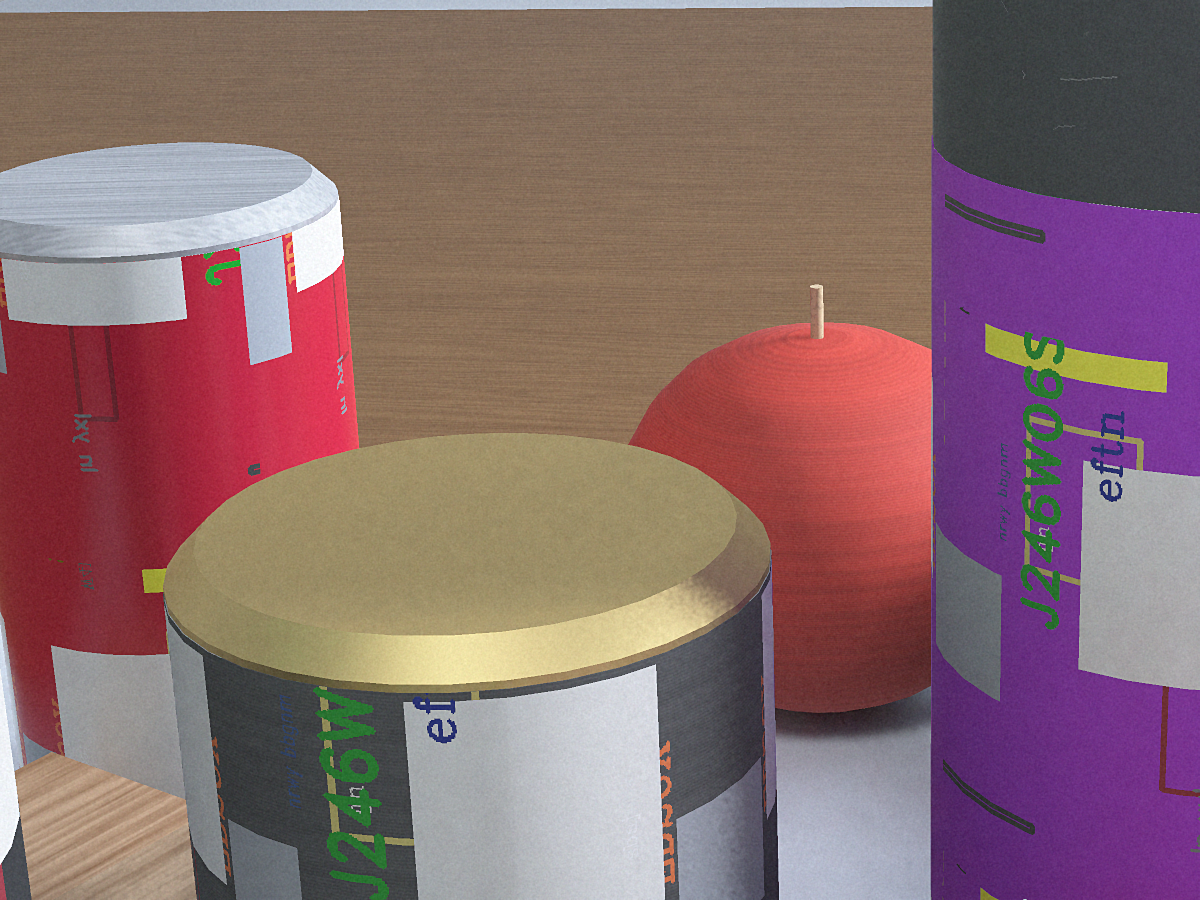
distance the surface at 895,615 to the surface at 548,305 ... 248.3 centimeters
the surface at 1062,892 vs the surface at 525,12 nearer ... the surface at 1062,892
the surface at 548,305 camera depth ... 294.1 centimeters
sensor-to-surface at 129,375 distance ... 40.9 centimeters
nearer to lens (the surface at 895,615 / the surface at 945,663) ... the surface at 945,663
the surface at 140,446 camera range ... 41.3 centimeters
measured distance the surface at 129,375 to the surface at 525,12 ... 439.8 centimeters
